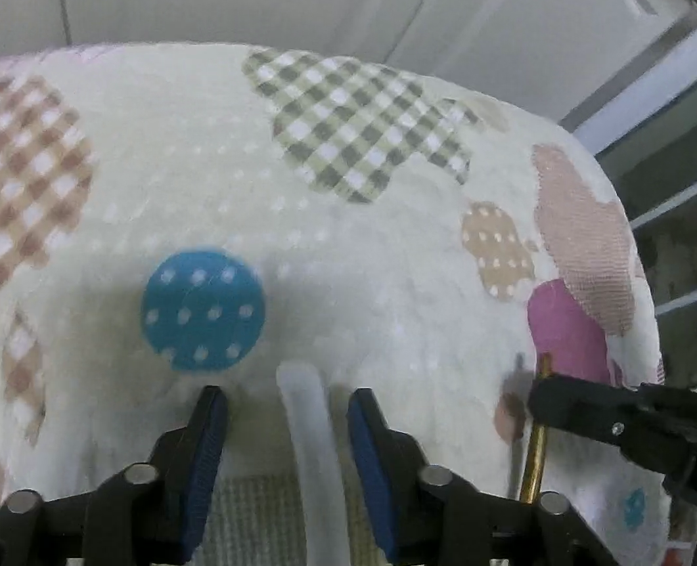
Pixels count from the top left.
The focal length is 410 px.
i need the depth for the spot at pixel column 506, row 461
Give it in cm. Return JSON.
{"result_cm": 15.4}
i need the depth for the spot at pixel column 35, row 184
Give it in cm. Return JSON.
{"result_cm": 11.4}
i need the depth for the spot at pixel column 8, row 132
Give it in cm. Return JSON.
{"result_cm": 11.3}
